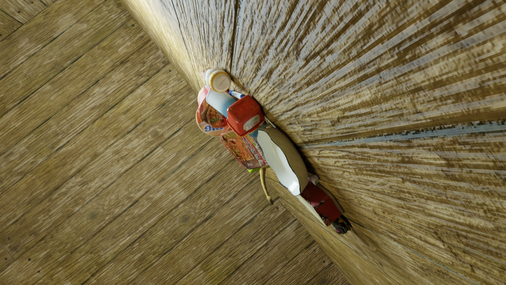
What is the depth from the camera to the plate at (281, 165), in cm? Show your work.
Edges: (260, 129), (301, 192)
Real size parallel to the image plane ≈ 20.5 cm
Apparent size = sqrt((301 - 260)^2 + (192 - 129)^2) = 75 px
Focal length ≈ 360 px
Distance = focal length * real size / apparent size = 360 * 20.5 / 75 = 98.4 cm
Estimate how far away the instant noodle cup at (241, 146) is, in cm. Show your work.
Edges: (227, 129), (260, 168)
Real size parallel to the image plane ≈ 16.8 cm
Apparent size = sqrt((260 - 227)^2 + (168 - 129)^2) = 51 px
Distance = focal length * real size / apparent size = 360 * 16.8 / 51 = 118.6 cm
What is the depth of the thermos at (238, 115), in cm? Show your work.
Edges: (212, 88), (252, 131)
Real size parallel to the image plane ≈ 17.7 cm
Apparent size = sqrt((252 - 212)^2 + (131 - 88)^2) = 59 px
Distance = focal length * real size / apparent size = 360 * 17.7 / 59 = 108.0 cm
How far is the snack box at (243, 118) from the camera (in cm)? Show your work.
Edges: (230, 126), (259, 104)
Real size parallel to the image plane ≈ 9.8 cm
Apparent size = sqrt((259 - 230)^2 + (126 - 104)^2) = 36 px
Distance = focal length * real size / apparent size = 360 * 9.8 / 36 = 98.0 cm
